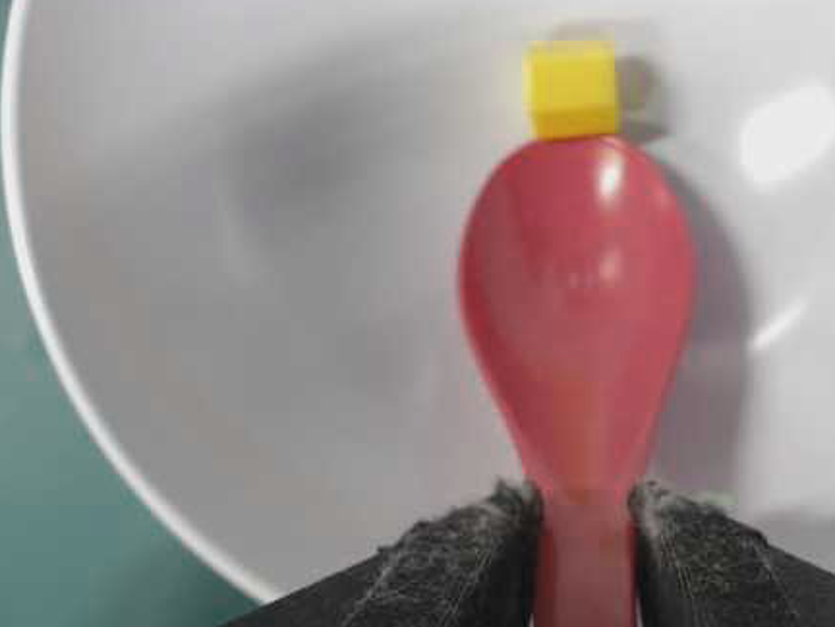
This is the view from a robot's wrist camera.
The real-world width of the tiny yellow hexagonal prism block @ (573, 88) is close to 16 mm.
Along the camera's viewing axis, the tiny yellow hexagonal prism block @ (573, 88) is 210 mm out.
